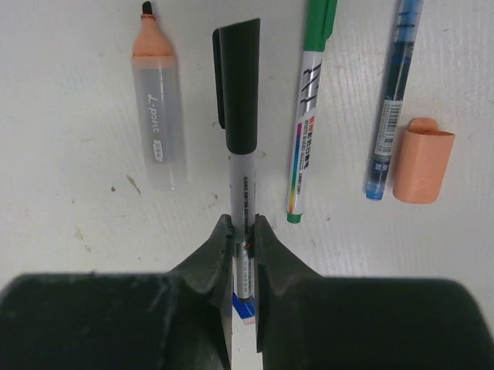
To pick up the orange cap at (428, 146), how wide is it across in cm? -> 2.3
Can you estimate how long the orange cap at (428, 146) is in cm? -> 4.7
For this image, determine the depth of the green pen at (321, 11). (in cm) -> 14.2
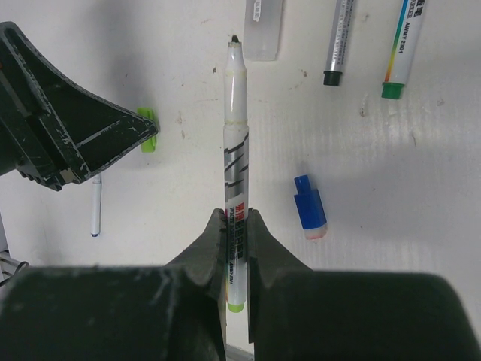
To pick up the blue cap at (310, 208), how wide is it across in cm? -> 1.5
Can you estimate how long the blue cap at (310, 208) is in cm? -> 3.3
For this image, determine the depth of the blue cap at (310, 208). (in cm) -> 18.0
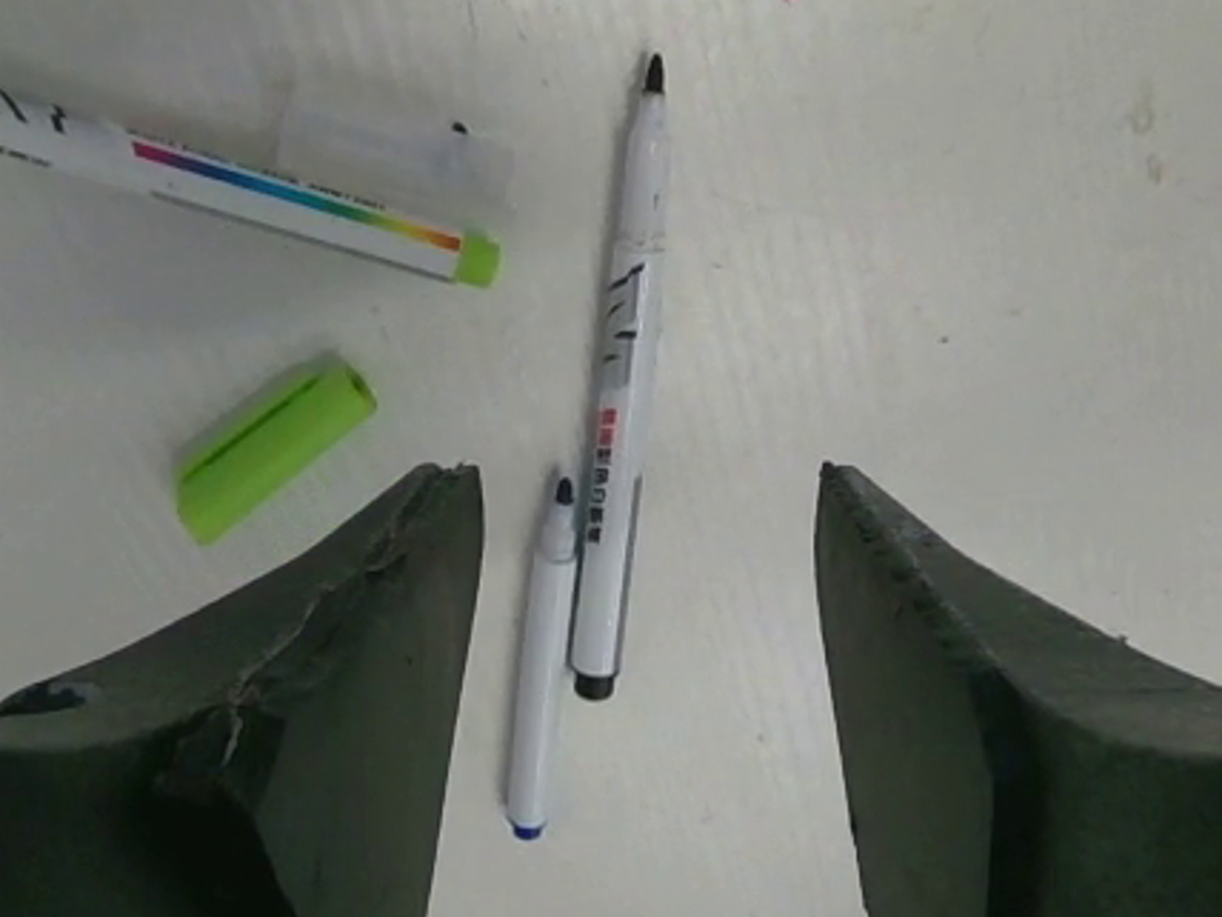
To pick up the green cap at (264, 447), how wide is it across in cm? -> 1.6
Can you estimate how long the green cap at (264, 447) is in cm? -> 4.1
For this image, determine the depth of the green cap at (264, 447). (in cm) -> 20.7
